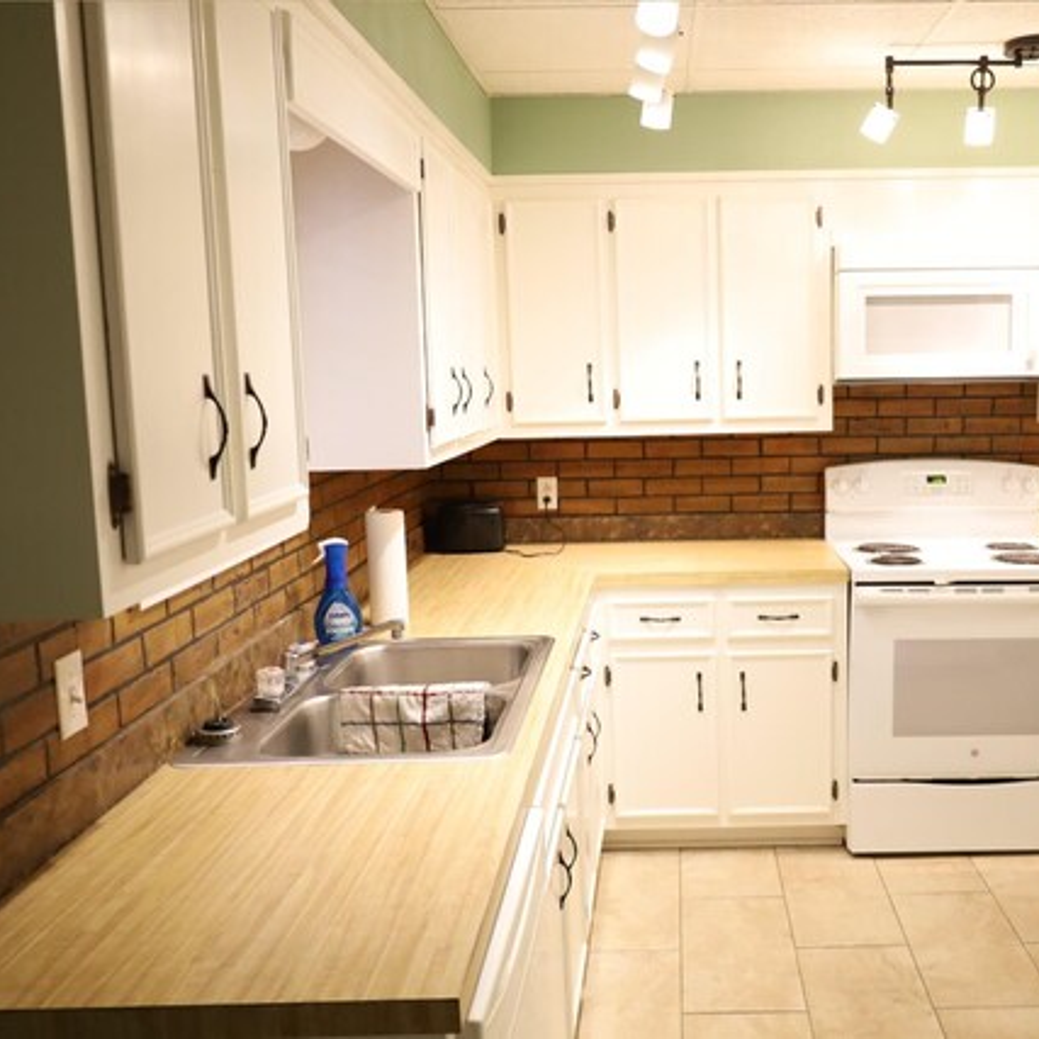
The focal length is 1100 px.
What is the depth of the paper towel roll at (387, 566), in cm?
266.2
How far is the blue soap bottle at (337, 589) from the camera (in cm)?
244.1
